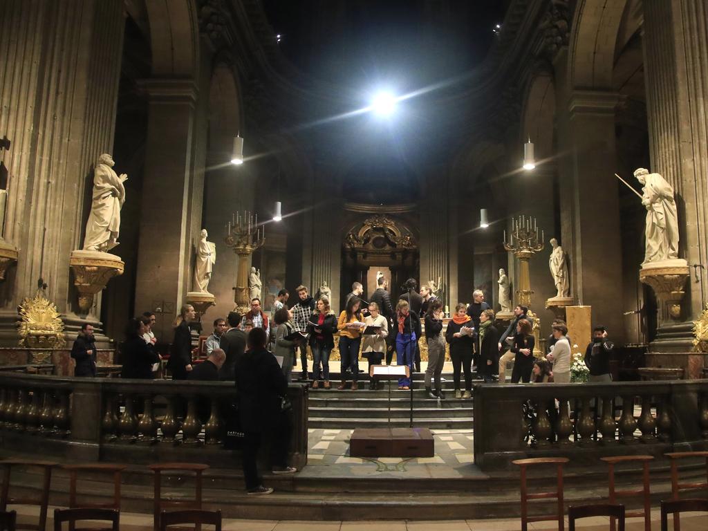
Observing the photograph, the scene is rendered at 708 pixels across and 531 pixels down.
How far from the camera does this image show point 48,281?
867cm

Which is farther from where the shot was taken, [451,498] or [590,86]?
[590,86]

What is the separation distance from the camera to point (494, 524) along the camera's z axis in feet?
15.2

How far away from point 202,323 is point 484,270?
1428 cm

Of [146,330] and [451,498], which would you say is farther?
[146,330]

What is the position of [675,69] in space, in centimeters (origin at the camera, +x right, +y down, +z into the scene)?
(541, -329, 984)

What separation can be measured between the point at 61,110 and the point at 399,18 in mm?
19846

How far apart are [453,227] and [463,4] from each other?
9.50m

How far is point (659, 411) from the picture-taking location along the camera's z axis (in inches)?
228

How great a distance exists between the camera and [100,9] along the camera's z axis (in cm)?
988

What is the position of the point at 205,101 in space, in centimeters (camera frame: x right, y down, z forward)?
(-386, -423, 1516)

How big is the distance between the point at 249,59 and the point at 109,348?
12.1 meters

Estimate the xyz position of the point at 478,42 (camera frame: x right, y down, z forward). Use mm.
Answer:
(5082, -9130, 23984)

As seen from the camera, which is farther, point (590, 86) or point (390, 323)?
point (590, 86)

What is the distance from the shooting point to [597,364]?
841 cm

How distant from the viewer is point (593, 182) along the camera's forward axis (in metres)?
14.1

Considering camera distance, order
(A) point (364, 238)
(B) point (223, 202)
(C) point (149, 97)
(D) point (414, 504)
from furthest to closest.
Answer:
(A) point (364, 238) → (B) point (223, 202) → (C) point (149, 97) → (D) point (414, 504)

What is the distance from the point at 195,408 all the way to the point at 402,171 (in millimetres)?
22382

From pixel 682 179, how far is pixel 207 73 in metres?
11.4

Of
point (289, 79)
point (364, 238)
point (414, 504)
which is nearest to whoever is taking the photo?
point (414, 504)

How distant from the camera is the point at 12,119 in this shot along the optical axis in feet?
28.0

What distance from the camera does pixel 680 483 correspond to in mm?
5293

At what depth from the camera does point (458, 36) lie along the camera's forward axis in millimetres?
24500
